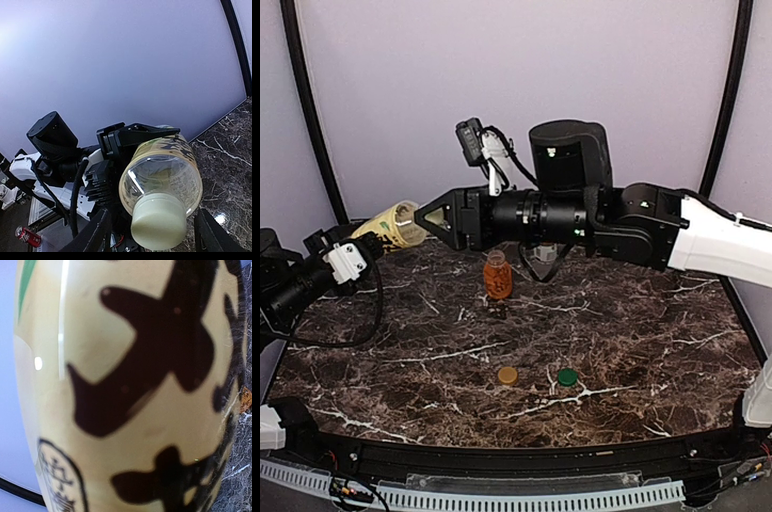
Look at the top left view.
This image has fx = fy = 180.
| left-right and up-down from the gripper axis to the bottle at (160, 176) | 0.4 cm right, 0.5 cm up. |
